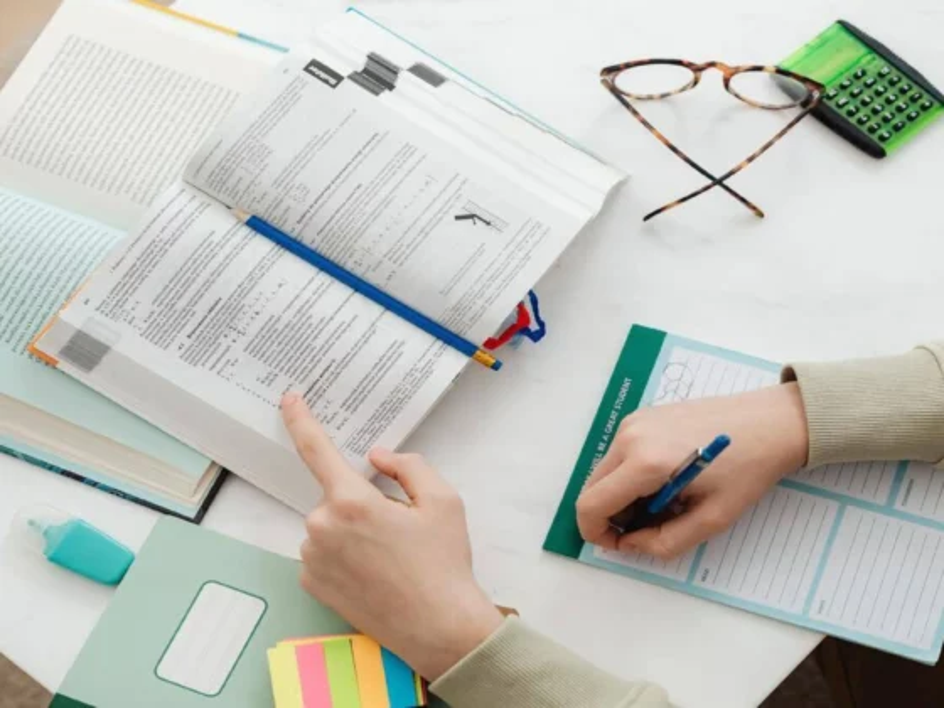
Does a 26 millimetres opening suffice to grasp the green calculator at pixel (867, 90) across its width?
No.
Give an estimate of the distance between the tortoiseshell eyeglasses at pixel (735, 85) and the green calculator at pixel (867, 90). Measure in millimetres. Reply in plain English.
The Euclidean distance from the tortoiseshell eyeglasses at pixel (735, 85) to the green calculator at pixel (867, 90) measures 85 millimetres.
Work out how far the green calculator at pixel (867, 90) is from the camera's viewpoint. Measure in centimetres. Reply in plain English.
The camera is separated from the green calculator at pixel (867, 90) by 116 centimetres.
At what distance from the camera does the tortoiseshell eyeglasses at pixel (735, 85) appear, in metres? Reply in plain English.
The tortoiseshell eyeglasses at pixel (735, 85) lies at roughly 1.18 metres from the camera.
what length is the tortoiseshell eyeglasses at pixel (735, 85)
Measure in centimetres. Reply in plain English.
The longest measurement of the tortoiseshell eyeglasses at pixel (735, 85) is around 14 centimetres.
